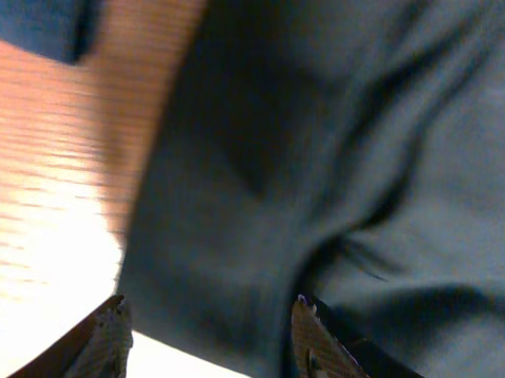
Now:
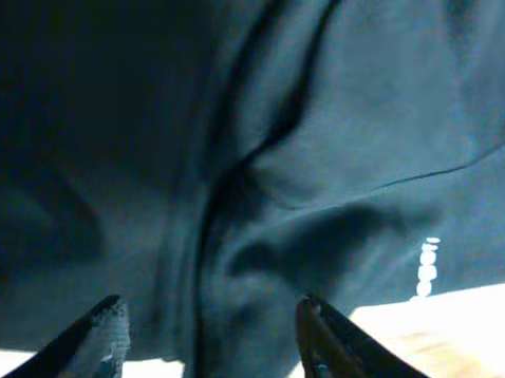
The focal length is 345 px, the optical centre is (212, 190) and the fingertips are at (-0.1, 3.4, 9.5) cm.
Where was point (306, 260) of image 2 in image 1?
[389, 324]
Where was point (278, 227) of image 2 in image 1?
[364, 290]
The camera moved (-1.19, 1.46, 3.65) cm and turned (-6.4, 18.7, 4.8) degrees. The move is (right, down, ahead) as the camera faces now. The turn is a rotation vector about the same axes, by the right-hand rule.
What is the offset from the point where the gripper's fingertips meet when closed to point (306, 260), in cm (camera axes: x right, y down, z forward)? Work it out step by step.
Match in image 1: (389, 324)
Lens distortion: small
Without the rotation = (389, 324) rotated by (6.4, -18.7, -4.8) degrees = (267, 261)
Shift in x = 267 - 306 = -39 px
Pixels from centre = 267 - 212 = 55 px
Depth = (focal length · move right - pixels from centre · move ahead) / shift = (345 · (-1.19) - 55 · 3.65) / (-39) = (-410.55 - 200.75) / (-39) = -611.3 / (-39) = 15.7 cm
Right of the camera = (x - centre x) · depth / focal length = (306 - 212) · 15.7 / 345 = 4.3 cm
Down from the camera = (y - centre y) · depth / focal length = (260 - 190) · 15.7 / 345 = 3.2 cm
Offset = (right, down, depth) - fingertips = (4.3, 3.2, 15.7) - (-0.1, 3.4, 9.5) = (4.4, -0.2, 6.2) cm
If I closed now, would that point be between the fingertips? no
